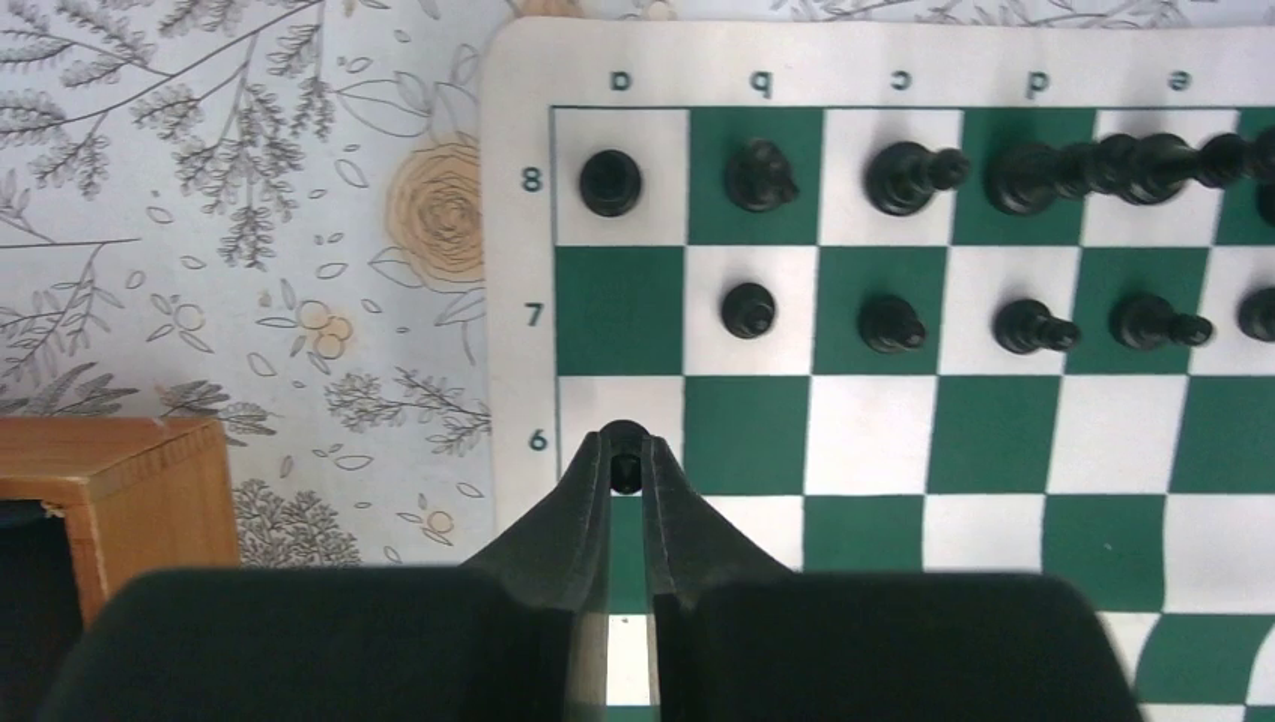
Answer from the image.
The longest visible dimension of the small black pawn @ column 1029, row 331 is 2.2 cm.
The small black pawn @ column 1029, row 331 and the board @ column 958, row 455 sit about 4.2 cm from each other.
